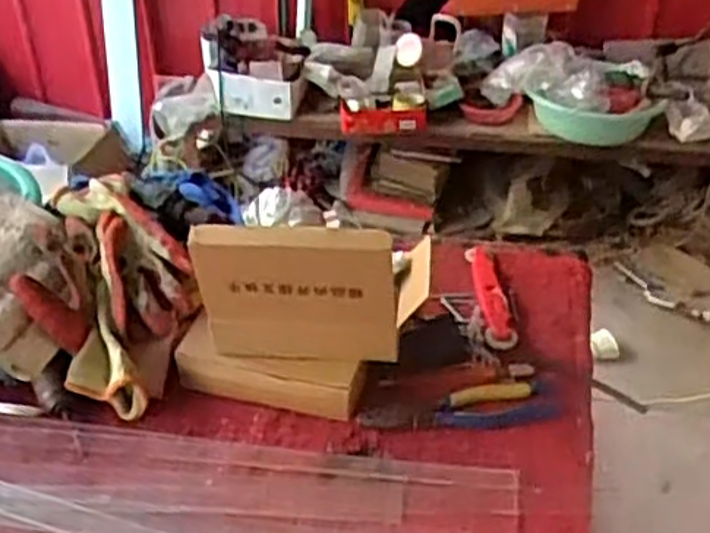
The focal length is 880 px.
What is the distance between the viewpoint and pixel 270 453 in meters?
0.840

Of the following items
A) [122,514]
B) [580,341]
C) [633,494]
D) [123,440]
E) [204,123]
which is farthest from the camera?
[204,123]

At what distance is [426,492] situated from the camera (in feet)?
2.622

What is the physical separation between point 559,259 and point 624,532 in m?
0.982

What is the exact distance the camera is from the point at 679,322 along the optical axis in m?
2.311

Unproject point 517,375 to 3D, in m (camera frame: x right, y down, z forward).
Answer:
(0.168, 0.113, 0.911)

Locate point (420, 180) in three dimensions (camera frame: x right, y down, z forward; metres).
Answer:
(0.213, -0.277, 2.847)

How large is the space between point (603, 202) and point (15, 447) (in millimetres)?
2263

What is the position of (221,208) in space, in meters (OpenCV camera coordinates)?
(-0.172, -0.075, 1.136)

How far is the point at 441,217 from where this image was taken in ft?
9.569

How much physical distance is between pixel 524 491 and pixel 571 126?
5.896 feet

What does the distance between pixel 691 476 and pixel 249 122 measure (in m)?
1.738

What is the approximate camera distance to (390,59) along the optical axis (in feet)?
9.401

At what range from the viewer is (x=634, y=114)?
2408mm

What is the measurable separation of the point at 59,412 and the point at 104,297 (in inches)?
5.09

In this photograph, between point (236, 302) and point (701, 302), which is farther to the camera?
point (701, 302)

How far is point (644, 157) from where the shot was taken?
103.41 inches

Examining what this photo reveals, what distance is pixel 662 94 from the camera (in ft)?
8.342

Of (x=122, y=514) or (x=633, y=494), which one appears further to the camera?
(x=633, y=494)

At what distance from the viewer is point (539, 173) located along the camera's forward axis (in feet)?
9.040

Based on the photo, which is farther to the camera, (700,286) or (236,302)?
(700,286)

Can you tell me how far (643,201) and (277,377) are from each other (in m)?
2.156

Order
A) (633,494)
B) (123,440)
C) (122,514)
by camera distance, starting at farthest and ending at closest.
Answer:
(633,494) > (123,440) > (122,514)
